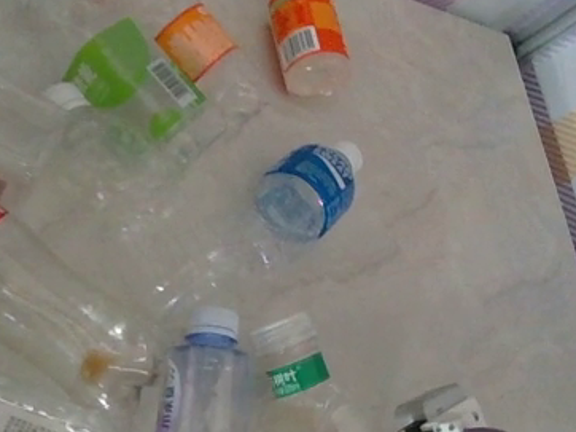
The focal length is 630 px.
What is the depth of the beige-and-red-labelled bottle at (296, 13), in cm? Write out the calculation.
Physical size ~ 5.5 cm
Edges: (270, 20), (333, 4)
Apparent size = sqrt((333 - 270)**2 + (20 - 4)**2) = 65 px
Distance from the camera = focal length * physical size / apparent size = 630 * 5.5 / 65 = 53.3 cm
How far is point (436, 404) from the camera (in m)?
0.336
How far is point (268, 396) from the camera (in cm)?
44.5
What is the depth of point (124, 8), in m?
0.441
